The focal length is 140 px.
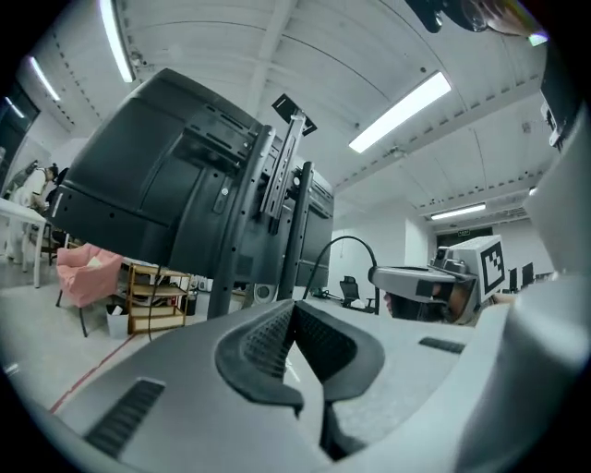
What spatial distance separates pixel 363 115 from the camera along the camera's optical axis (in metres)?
1.30

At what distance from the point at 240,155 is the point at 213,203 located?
0.16 m

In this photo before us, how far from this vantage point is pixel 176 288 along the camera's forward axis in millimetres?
1403

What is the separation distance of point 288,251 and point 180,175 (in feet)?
1.31

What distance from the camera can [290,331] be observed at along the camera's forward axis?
97 millimetres

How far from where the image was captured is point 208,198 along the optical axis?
1.161ft

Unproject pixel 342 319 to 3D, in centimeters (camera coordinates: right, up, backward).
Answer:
(2.9, -5.1, -7.4)

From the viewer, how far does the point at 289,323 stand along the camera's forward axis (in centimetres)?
9.7

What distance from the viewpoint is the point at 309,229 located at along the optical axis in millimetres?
704

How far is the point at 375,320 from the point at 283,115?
89.5 cm

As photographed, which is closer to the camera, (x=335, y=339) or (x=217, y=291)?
(x=335, y=339)

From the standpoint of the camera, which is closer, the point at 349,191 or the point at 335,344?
the point at 335,344

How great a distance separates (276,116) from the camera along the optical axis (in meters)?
1.58

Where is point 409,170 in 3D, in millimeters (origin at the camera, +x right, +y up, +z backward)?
(1984, 1093, -1854)

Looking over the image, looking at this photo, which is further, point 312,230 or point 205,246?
point 312,230

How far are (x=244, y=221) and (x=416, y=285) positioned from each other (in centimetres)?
34.4

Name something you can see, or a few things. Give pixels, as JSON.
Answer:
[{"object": "pink chair", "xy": [88, 267]}]

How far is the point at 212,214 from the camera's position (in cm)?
35.9
